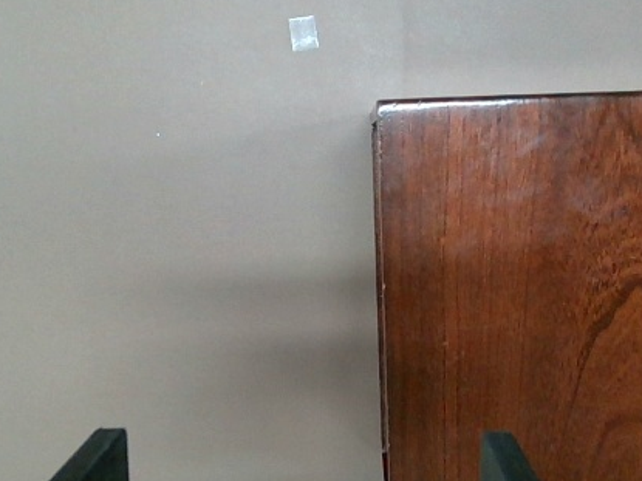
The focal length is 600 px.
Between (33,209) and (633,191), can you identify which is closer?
(633,191)

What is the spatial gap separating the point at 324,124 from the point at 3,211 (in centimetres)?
32.5

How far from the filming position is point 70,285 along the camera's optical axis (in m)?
0.60

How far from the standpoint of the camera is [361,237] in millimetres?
579

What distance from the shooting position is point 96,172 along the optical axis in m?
0.58

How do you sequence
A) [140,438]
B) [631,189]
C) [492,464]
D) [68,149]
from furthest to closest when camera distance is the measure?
[140,438] → [68,149] → [631,189] → [492,464]

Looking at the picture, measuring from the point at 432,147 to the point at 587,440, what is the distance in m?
0.21

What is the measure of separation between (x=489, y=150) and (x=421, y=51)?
9.04 inches

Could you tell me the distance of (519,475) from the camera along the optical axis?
0.12 m

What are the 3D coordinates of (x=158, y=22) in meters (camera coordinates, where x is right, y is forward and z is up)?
(-0.151, 0.556, 0.204)

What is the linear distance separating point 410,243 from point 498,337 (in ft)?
0.27

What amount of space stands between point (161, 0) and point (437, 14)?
0.838 feet

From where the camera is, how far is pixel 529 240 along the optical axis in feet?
1.19

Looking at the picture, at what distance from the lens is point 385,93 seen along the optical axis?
556 millimetres

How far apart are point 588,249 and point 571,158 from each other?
5.7cm

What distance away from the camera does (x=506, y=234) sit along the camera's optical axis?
0.36m

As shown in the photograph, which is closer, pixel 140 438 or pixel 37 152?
pixel 37 152

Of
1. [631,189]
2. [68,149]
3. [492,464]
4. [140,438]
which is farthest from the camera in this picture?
[140,438]

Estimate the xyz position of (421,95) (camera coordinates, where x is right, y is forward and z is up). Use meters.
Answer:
(0.095, 0.555, 0.137)

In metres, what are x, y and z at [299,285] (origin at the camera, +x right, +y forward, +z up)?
(-0.021, 0.591, -0.043)

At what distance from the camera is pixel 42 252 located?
0.60 m

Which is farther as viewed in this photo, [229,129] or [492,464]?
[229,129]

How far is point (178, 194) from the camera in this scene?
0.58 metres
